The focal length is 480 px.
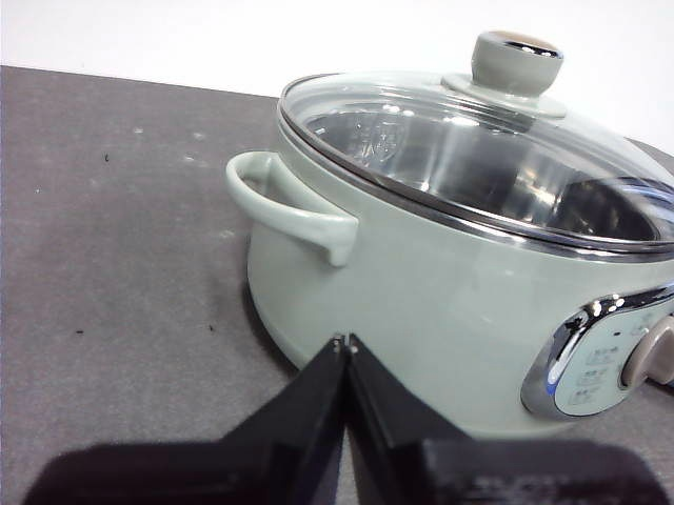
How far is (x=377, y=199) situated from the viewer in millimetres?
178

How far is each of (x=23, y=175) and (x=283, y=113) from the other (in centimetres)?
30.3

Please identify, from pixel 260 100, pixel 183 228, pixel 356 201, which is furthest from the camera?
pixel 260 100

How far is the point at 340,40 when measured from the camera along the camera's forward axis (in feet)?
2.458

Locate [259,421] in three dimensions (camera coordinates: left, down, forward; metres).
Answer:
(0.015, 0.030, 0.085)

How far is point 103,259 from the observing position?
0.334 meters

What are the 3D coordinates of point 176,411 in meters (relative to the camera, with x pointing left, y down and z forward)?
(0.086, 0.081, 0.246)

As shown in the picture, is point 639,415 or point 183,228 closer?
point 639,415

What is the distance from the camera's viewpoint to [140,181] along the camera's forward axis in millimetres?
436

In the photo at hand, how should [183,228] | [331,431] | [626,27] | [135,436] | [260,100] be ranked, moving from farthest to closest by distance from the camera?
[626,27]
[260,100]
[183,228]
[135,436]
[331,431]

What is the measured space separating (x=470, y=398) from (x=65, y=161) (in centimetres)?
41.2

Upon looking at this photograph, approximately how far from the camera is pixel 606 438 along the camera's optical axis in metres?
0.298

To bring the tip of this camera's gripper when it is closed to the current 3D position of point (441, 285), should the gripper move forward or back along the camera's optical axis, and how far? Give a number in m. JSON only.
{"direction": "forward", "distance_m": 0.052}

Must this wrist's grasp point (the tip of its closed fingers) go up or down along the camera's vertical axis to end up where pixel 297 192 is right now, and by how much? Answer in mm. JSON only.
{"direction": "up", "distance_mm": 52}

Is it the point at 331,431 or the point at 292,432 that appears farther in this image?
the point at 331,431

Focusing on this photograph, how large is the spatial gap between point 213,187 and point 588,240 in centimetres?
35.2

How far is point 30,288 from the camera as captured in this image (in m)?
0.296

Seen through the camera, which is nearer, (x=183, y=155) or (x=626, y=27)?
(x=183, y=155)

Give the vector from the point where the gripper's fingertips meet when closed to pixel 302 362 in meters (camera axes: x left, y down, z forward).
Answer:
(0.020, 0.026, 0.099)

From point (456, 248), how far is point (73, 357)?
0.704 ft

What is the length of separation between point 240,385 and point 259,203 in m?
0.128

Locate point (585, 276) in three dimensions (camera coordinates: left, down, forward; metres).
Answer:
(-0.093, 0.009, 0.186)

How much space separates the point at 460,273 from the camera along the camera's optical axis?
7.13 inches

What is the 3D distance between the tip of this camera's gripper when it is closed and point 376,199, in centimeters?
6.6

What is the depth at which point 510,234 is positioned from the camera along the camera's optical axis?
0.575 feet

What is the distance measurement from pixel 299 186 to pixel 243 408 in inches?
5.15

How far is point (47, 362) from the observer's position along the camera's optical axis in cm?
25.5
